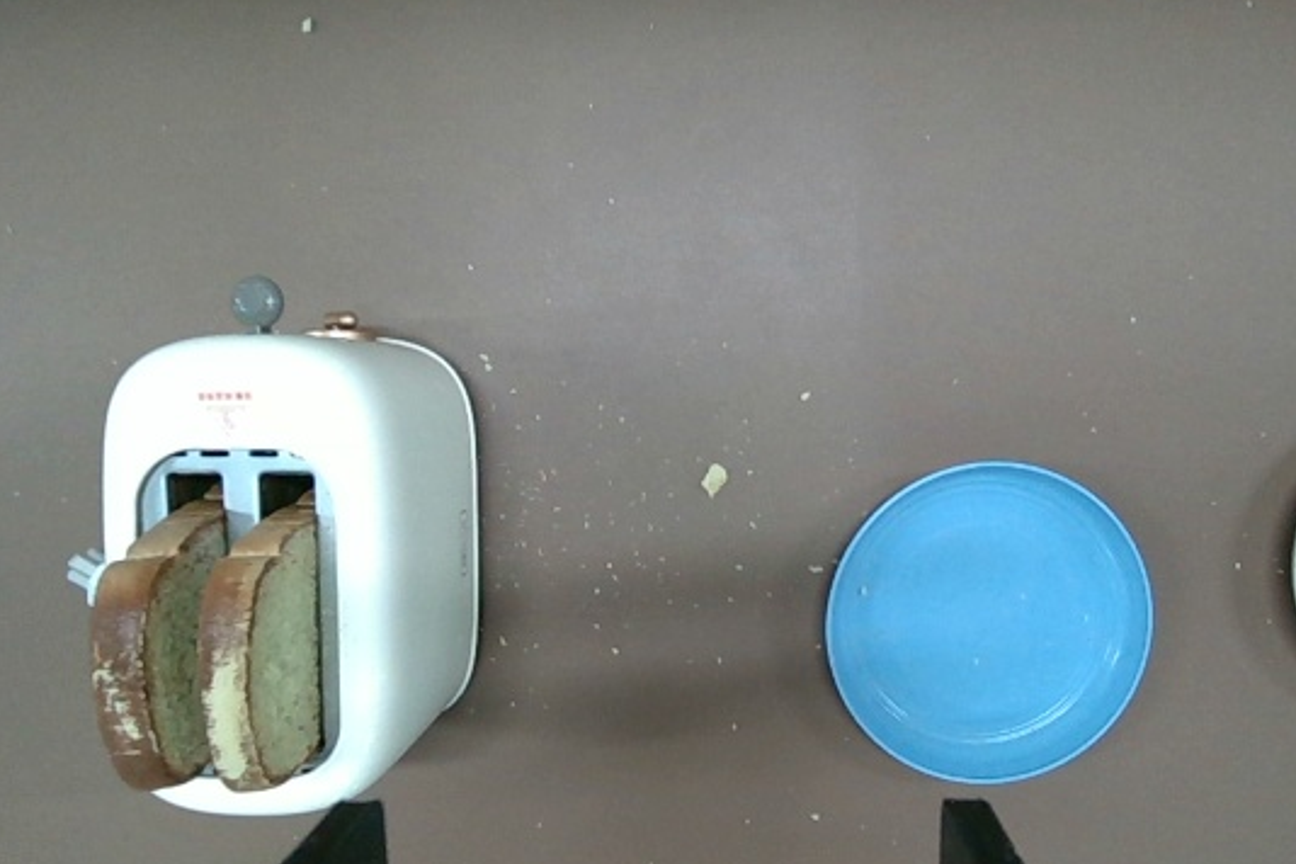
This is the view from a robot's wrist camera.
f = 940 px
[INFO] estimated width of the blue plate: 7.7 inches.
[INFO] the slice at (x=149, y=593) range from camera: 14.1 inches.
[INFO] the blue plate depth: 22.9 inches.
